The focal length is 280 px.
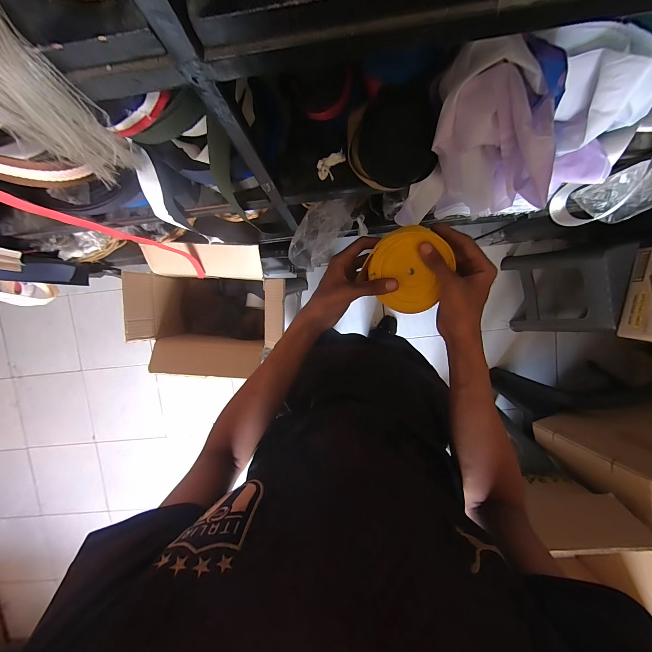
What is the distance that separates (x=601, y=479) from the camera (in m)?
0.786

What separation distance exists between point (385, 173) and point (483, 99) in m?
0.153

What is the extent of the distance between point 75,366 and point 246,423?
160.9 centimetres

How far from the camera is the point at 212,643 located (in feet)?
0.485

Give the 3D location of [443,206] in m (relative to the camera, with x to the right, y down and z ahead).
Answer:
(0.196, -0.199, 0.465)

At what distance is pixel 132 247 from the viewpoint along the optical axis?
720 millimetres

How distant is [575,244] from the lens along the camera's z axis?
3.861 ft

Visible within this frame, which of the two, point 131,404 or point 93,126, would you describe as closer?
point 93,126

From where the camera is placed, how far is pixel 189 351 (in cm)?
78.6

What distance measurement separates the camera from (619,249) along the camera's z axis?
82.6 centimetres

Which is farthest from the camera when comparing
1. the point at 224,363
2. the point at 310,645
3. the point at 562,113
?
the point at 224,363

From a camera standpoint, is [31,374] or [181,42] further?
[31,374]

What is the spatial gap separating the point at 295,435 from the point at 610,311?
107.6cm

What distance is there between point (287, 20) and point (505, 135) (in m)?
0.259

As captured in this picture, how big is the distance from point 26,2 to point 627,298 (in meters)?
1.282

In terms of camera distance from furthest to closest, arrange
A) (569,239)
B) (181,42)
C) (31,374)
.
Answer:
(31,374) → (569,239) → (181,42)

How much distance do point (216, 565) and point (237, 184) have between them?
422 millimetres

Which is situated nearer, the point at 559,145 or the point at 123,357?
the point at 559,145

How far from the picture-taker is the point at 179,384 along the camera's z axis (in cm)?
147.9

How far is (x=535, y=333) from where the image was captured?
129.4 centimetres

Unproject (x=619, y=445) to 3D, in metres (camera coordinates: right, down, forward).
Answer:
(0.861, 0.350, 0.817)

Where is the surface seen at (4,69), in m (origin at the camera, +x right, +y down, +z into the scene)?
(-0.192, -0.153, 0.166)

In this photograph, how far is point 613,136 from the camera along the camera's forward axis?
383mm
